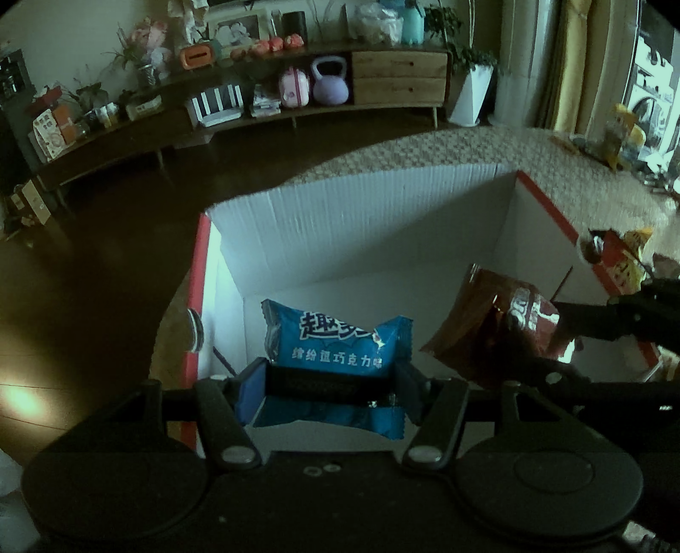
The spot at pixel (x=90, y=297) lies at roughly 102 centimeters from the camera.
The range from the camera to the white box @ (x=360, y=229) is 27 centimeters.
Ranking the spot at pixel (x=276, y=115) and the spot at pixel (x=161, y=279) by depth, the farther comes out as the spot at pixel (x=276, y=115).
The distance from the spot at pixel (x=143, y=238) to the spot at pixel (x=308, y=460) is 141 centimeters.
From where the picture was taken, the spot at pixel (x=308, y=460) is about 6 centimeters away.
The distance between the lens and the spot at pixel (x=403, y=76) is 129 centimeters.
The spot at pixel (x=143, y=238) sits 118 centimeters from the camera.
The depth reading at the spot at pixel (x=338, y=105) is 141 centimeters.
